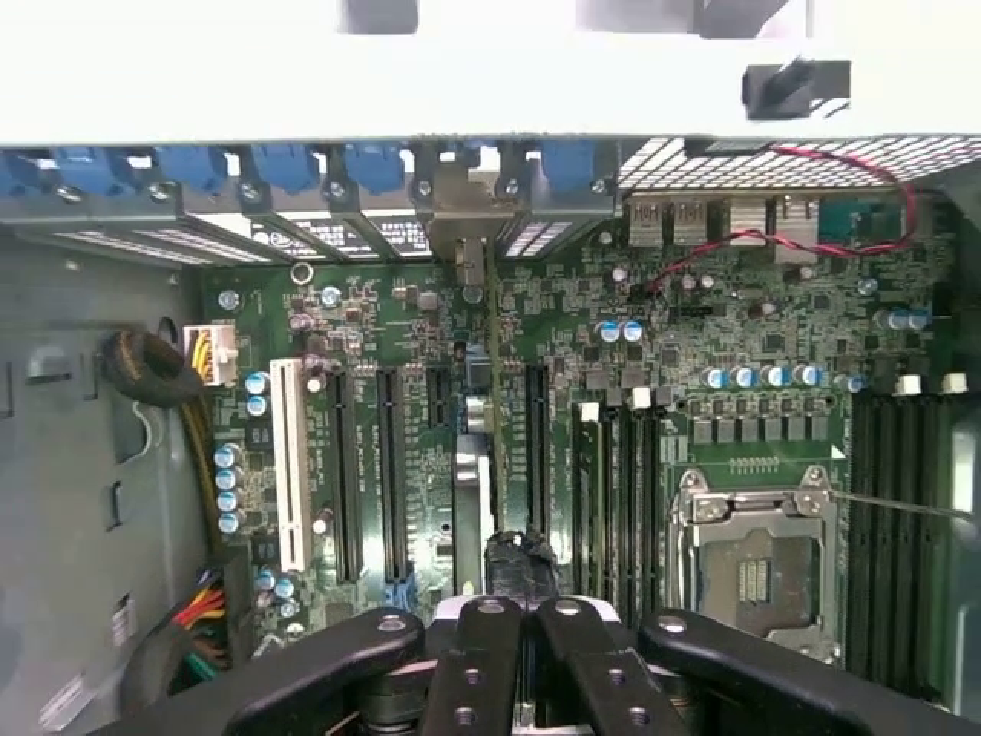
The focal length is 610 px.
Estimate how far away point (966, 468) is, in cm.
26.3
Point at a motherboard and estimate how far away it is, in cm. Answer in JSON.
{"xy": [410, 413], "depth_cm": 25.4}
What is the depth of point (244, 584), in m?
0.246
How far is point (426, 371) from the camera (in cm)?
25.2
